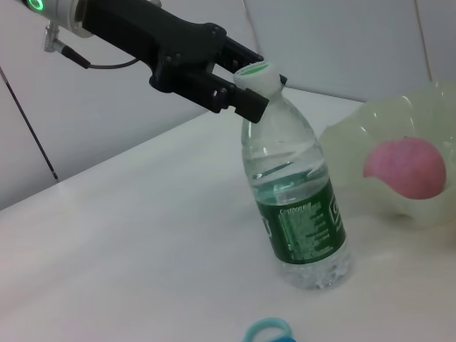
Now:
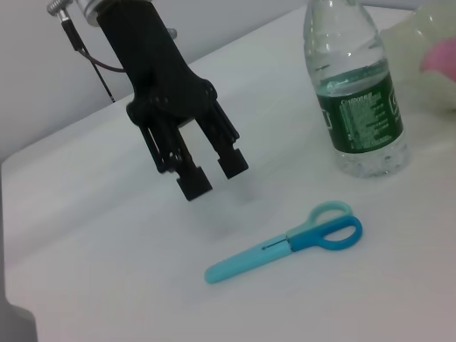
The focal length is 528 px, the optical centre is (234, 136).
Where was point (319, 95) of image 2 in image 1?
[258, 202]
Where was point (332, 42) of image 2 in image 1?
[269, 146]
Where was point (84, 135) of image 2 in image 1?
[19, 220]
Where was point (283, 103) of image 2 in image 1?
[229, 195]
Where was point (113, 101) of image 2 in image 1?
[56, 180]
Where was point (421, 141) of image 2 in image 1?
[365, 248]
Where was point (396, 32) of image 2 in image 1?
[341, 129]
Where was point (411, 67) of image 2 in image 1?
[356, 166]
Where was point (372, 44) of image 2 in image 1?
[311, 151]
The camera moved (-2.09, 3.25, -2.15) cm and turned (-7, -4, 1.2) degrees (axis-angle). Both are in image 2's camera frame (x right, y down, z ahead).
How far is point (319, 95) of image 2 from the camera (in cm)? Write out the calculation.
Same point in image 1: (258, 202)
Lens distortion: small
Corrected for the turn = (258, 202) rotated by (7, 4, -1.2) degrees = (296, 136)
Disparity in y = 136 - 95 = 41 px
Pixels from centre = 136 - 136 = 0 px
Depth = (focal length × move down - pixels from centre × move ahead) / disparity = (528 × 3.25 - 0 × (-2.15)) / 41 = (1716 - 0) / 41 = 1716 / 41 = 41.9 cm
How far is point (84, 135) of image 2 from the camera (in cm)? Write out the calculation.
Same point in image 1: (19, 220)
Lens distortion: small
Corrected for the turn = (19, 220) rotated by (7, 4, -1.2) degrees = (64, 157)
Disparity in y = 157 - 135 = 22 px
Pixels from centre = 157 - 136 = 21 px
Depth = (focal length × move down - pixels from centre × move ahead) / disparity = (528 × 3.25 - 21 × (-2.15)) / 22 = (1716 - (-45.15)) / 22 = 1761.15 / 22 = 80.1 cm
